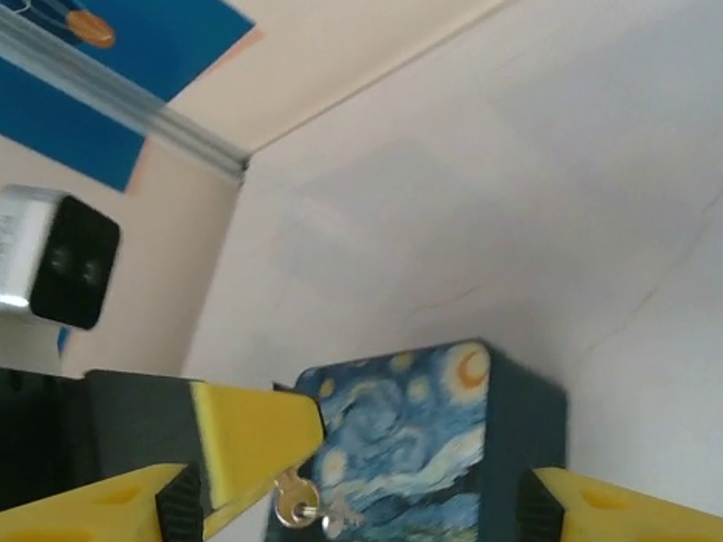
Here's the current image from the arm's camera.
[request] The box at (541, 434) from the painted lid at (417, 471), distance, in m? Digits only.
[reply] 0.069
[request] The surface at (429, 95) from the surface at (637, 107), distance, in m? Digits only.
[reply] 0.239
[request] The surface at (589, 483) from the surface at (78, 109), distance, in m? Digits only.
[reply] 0.897
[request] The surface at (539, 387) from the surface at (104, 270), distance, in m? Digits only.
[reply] 0.230
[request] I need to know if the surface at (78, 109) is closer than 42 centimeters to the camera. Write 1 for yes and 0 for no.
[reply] 0
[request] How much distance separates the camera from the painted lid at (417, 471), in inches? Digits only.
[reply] 12.4
